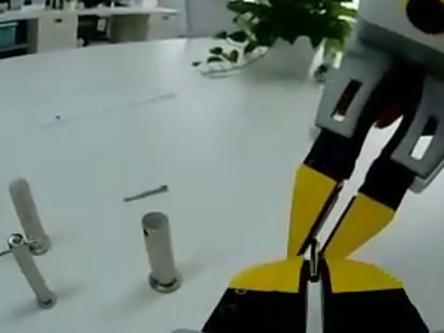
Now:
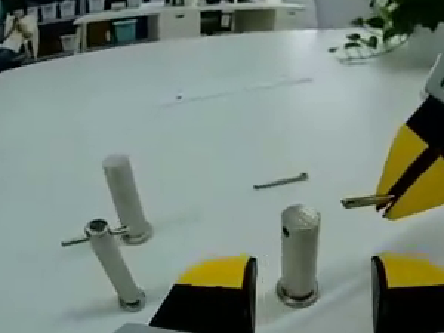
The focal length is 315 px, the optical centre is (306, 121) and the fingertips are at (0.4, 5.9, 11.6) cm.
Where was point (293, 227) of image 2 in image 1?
[149, 229]
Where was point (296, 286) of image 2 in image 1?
[163, 275]
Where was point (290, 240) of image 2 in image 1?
[151, 239]
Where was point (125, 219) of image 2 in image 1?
[29, 233]
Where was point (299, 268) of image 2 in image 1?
[163, 260]
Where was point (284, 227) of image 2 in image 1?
[145, 229]
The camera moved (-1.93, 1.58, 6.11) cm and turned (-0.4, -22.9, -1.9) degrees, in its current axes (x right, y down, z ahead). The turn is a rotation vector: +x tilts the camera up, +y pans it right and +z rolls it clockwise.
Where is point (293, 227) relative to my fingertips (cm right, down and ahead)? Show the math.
In image 1: (149, 229)
Lens distortion: too large to triangulate
Depth by eye ≈ 14.3 cm
Right of the camera ≈ -0.6 cm
Down from the camera ≈ 5.0 cm
Offset = (right, down, depth) - fingertips = (-0.6, 5.0, 14.3) - (0.4, 5.9, 11.6) = (-1.0, -0.9, 2.7) cm
Between the fingers? no
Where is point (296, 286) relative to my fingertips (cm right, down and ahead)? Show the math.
In image 1: (163, 275)
Lens distortion: too large to triangulate
Depth by eye ≈ 16.0 cm
Right of the camera ≈ -0.6 cm
Down from the camera ≈ 9.3 cm
Offset = (right, down, depth) - fingertips = (-0.6, 9.3, 16.0) - (0.4, 5.9, 11.6) = (-1.0, 3.4, 4.4) cm
Between the fingers? no
